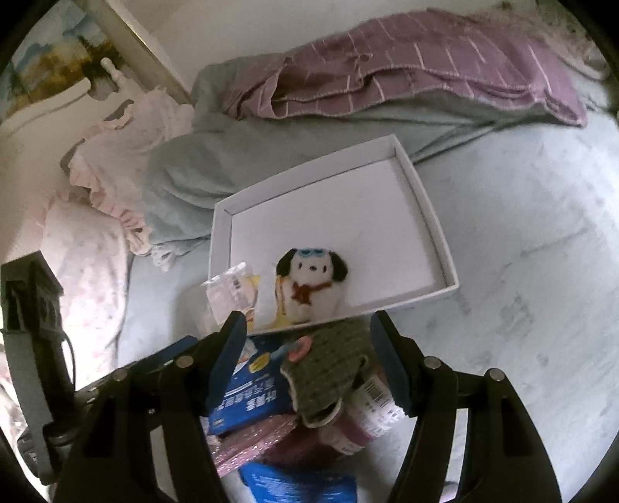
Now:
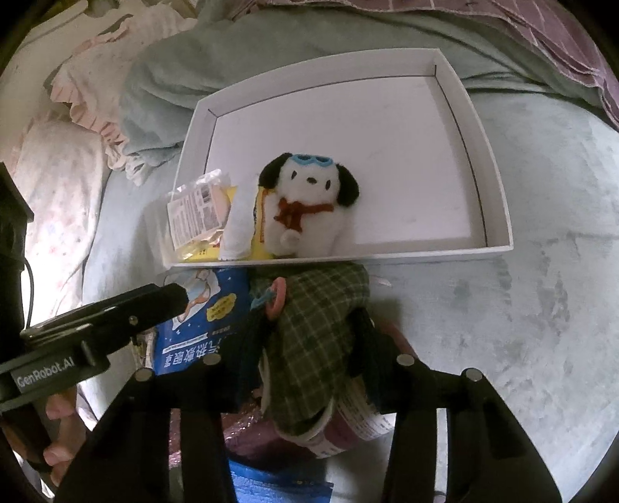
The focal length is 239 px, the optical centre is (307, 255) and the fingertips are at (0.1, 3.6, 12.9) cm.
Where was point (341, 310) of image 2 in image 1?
[344, 351]
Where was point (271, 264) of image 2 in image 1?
[292, 328]
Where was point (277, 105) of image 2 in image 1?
[279, 204]
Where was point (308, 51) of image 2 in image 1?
[295, 158]
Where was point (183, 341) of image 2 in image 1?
[233, 389]
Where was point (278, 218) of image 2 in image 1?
[294, 297]
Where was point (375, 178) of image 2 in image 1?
[358, 255]
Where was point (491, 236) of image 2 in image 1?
[448, 279]
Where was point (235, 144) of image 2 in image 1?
[251, 238]
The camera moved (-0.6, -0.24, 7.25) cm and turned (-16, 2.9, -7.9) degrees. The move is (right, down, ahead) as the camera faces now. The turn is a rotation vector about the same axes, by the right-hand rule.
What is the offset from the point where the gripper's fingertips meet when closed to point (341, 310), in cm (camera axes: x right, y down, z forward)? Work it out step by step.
Same point in image 1: (344, 351)
Lens distortion: too large to triangulate
Depth ≈ 10.7 cm
Right of the camera ≈ 1.6 cm
Down from the camera ≈ 2.6 cm
Offset = (right, down, depth) − fingertips = (1.6, 2.6, 10.7) − (0.1, 3.6, 12.9) = (1.5, -1.0, -2.2) cm
Between the fingers? maybe
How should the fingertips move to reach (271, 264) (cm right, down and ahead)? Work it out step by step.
Same point in image 1: (292, 328)
Lens distortion: small
Corrected for the turn = (292, 328) rotated by (16, -2.9, 7.9) degrees = (276, 256)
Disparity in y = 256 − 264 = -8 px, too small to triangulate
Depth ≈ 15.5 cm
Right of the camera = (x − centre x) × depth ÷ focal length = (271 − 307) × 15.5 ÷ 239 = -2.3 cm
Down from the camera = (y − centre y) × depth ÷ focal length = (264 − 255) × 15.5 ÷ 239 = 0.6 cm
Offset = (right, down, depth) − fingertips = (-2.3, 0.6, 15.5) − (0.1, 3.6, 12.9) = (-2.4, -3.0, 2.6) cm
Between the fingers? no
